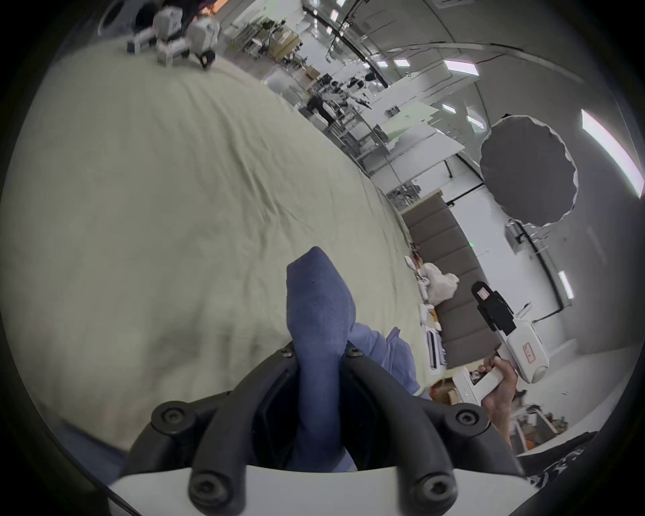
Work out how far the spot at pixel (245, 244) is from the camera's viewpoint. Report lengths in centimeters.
roughly 24.3 centimeters

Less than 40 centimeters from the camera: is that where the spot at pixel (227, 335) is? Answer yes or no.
yes

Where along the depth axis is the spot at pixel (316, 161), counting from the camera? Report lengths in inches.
roughly 23.3 inches

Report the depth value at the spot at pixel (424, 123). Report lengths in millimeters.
roughly 2976 millimeters

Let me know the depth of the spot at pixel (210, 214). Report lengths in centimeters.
roughly 21.7 centimeters

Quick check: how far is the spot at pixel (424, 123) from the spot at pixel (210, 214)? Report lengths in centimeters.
roughly 453.2 centimeters

